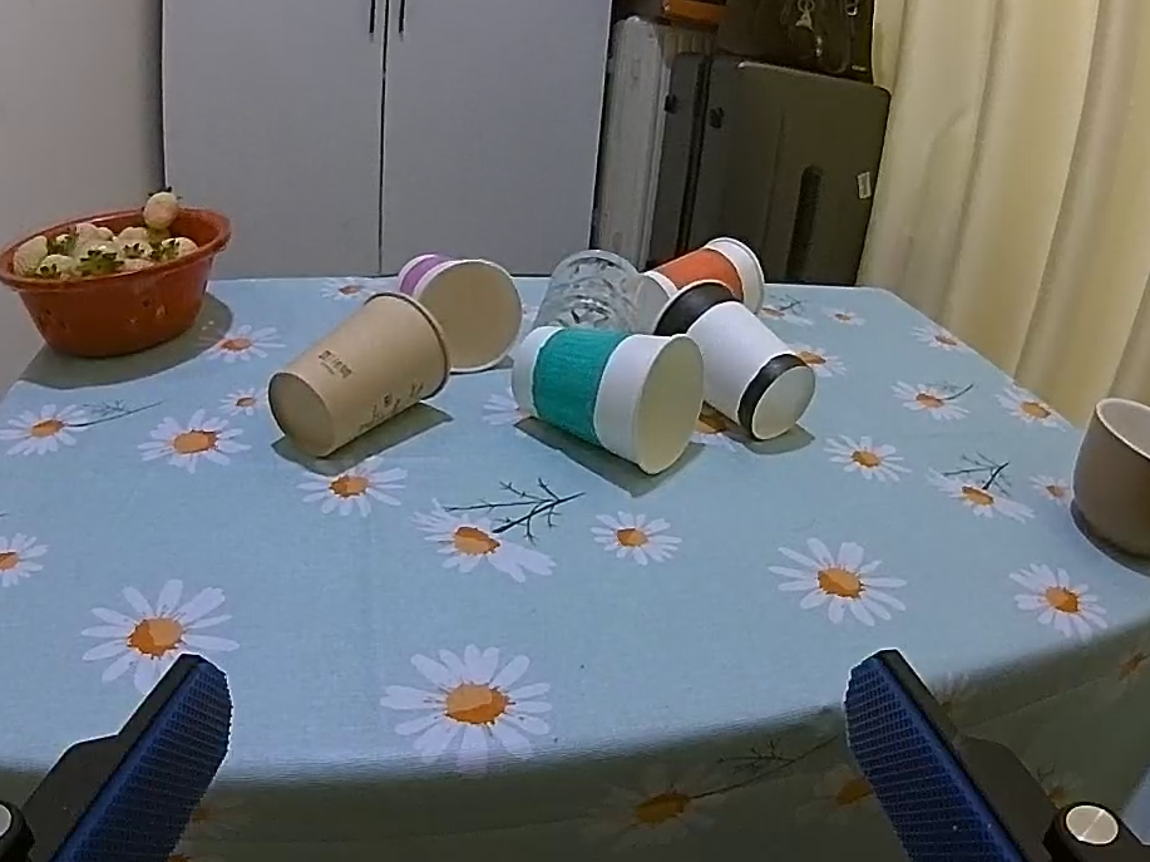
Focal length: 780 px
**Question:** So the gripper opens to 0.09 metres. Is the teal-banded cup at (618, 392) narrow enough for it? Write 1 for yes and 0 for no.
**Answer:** 1

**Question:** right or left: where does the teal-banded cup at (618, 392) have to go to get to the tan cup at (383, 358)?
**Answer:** left

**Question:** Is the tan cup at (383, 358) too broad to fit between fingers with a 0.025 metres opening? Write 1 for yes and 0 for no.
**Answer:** 1

